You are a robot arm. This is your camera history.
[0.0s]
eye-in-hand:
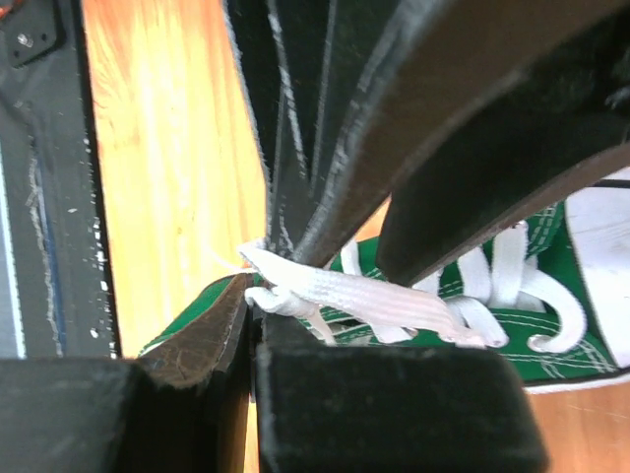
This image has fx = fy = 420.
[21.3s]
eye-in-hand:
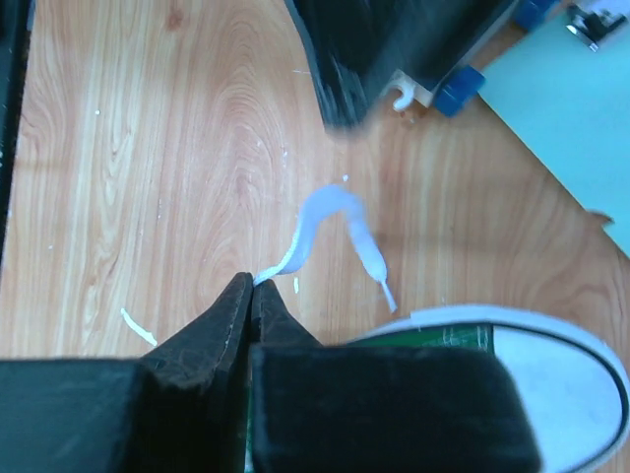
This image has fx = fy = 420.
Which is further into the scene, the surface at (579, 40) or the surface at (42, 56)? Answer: The surface at (42, 56) is more distant.
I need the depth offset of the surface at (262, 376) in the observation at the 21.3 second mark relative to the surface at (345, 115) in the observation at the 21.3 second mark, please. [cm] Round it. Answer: My estimate is -9 centimetres.
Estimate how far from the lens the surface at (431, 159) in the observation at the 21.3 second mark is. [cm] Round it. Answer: Estimated at 25 centimetres.
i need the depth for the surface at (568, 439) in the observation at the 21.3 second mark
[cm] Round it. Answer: Looks like 19 centimetres.
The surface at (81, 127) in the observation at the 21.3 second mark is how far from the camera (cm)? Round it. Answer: Looks like 28 centimetres.
